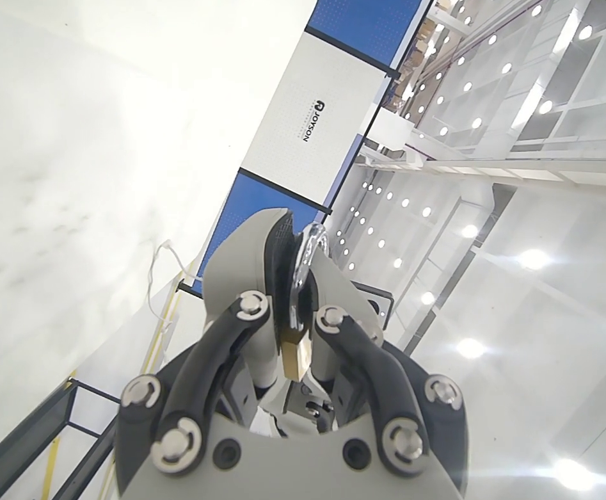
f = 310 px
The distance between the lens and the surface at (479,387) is 4623 millimetres.
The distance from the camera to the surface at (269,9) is 338 millimetres.
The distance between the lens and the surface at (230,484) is 57 millimetres.
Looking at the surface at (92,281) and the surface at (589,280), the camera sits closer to the surface at (92,281).
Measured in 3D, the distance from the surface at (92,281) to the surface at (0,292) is 103 millimetres.
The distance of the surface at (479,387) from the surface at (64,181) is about 5687 millimetres.
